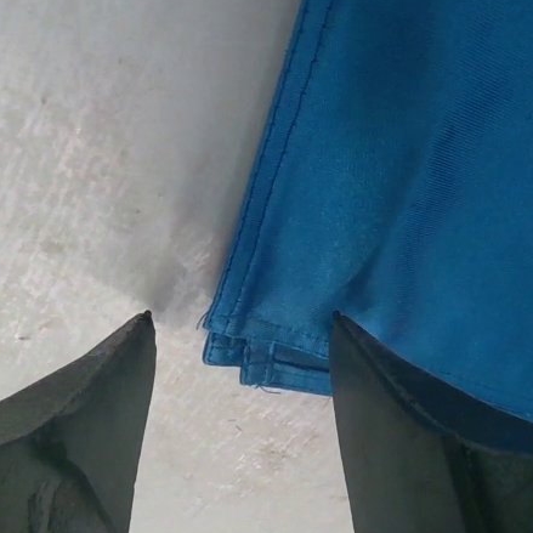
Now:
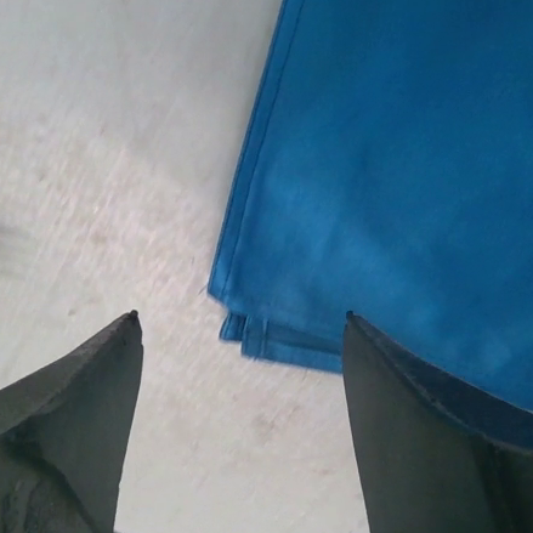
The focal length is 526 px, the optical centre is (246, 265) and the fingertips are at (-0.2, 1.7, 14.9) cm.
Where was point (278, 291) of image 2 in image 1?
[294, 312]
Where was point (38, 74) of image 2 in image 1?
out of view
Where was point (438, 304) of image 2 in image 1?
[506, 328]
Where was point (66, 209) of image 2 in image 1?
[1, 209]
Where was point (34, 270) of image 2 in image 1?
out of view
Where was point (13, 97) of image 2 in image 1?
out of view
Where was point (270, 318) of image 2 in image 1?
[279, 341]
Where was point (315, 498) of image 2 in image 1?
[329, 522]
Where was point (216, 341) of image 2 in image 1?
[216, 368]
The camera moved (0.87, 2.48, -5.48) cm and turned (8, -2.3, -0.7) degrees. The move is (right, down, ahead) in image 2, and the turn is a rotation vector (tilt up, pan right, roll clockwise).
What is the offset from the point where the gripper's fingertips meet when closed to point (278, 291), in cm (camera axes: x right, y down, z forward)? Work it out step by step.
Same point in image 1: (294, 312)
Lens distortion: small
With the camera's turn undone = (294, 312) rotated by (-8, 2.3, 0.7) degrees = (316, 389)
Shift in y = 389 - 291 = 98 px
Pixels from centre = 389 - 265 = 124 px
Depth = (focal length * move down - pixels from centre * move ahead) / shift = (526 * 2.48 - 124 * (-5.48)) / 98 = (1304.48 - (-679.52)) / 98 = 1984 / 98 = 20.2 cm
Right of the camera = (x - centre x) * depth / focal length = (278 - 246) * 20.2 / 526 = 1.2 cm
Down from the camera = (y - centre y) * depth / focal length = (291 - 265) * 20.2 / 526 = 1.0 cm
Offset = (right, down, depth) - fingertips = (1.2, 1.0, 20.2) - (-0.2, 1.7, 14.9) = (1.4, -0.7, 5.3) cm
Between the fingers? no
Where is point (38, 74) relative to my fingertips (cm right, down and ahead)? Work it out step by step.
Same point in image 1: out of view, so can't triangulate
Estimated depth: about 17.3 cm
Right of the camera = (x - centre x) * depth / focal length = (38 - 246) * 17.3 / 526 = -6.8 cm
Down from the camera = (y - centre y) * depth / focal length = (74 - 265) * 17.3 / 526 = -6.3 cm
Offset = (right, down, depth) - fingertips = (-6.8, -6.3, 17.3) - (-0.2, 1.7, 14.9) = (-6.6, -8.0, 2.4) cm
Between the fingers? no
